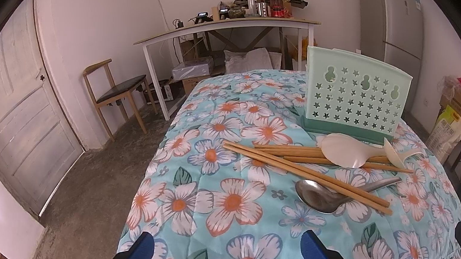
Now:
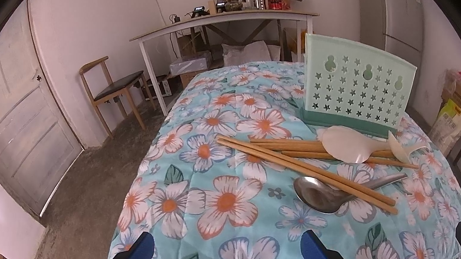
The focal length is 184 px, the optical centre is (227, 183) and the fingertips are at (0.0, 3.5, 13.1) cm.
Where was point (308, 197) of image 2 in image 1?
[308, 198]
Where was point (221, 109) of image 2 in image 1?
[226, 116]
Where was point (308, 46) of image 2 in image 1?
[309, 57]
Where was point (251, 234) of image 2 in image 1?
[256, 231]
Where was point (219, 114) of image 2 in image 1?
[224, 121]
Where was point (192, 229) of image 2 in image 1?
[201, 227]
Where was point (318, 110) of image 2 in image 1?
[317, 118]
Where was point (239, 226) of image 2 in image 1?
[245, 224]
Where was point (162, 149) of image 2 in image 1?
[171, 152]
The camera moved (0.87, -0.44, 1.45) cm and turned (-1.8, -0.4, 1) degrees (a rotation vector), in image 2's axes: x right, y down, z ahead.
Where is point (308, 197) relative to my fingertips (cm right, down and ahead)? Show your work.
Match in image 1: (308, 198)
Lens distortion: small
With the camera's turn undone = (308, 198) rotated by (1.8, 0.4, -1) degrees = (310, 191)
Parallax in y = 191 − 197 = -6 px, too small to triangulate
Estimated depth ≈ 15.3 cm
Right of the camera ≈ 7.2 cm
Down from the camera ≈ 1.3 cm
Offset = (right, down, depth) − fingertips = (7.2, 1.3, 15.3) − (0.0, 3.5, 13.1) = (7.2, -2.2, 2.2) cm
Between the fingers? no
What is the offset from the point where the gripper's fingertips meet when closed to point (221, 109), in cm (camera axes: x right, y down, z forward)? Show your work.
Match in image 1: (226, 116)
Lens distortion: small
With the camera's turn undone = (226, 116) rotated by (1.8, 0.4, -1) degrees = (226, 109)
Parallax in x = 226 − 221 = 5 px, too small to triangulate
Estimated depth ≈ 27.4 cm
Right of the camera ≈ -1.0 cm
Down from the camera ≈ -11.5 cm
Offset = (right, down, depth) − fingertips = (-1.0, -11.5, 27.4) − (0.0, 3.5, 13.1) = (-1.0, -15.0, 14.3) cm
Between the fingers? no
